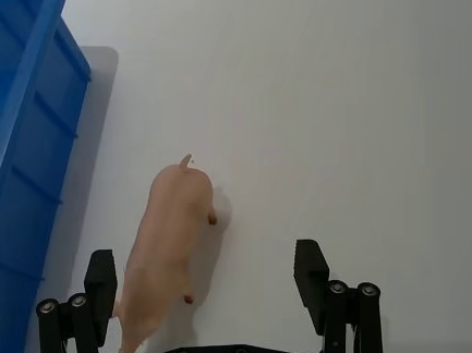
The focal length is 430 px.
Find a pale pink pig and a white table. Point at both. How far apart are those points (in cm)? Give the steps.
Pale pink pig: pixel (167, 248), depth ≈ 19.7 cm
White table: pixel (368, 51), depth ≈ 28.3 cm
Gap across the image ≈ 17.0 cm
Depth gap = 28.3 − 19.7 = 8.6 cm
Straight-line distance = √(gap across the image² + depth gap²) = √(17.0² + 8.6²) = 19.1 cm
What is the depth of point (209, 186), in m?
0.215
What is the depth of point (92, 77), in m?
0.318
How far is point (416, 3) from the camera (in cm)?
29.4
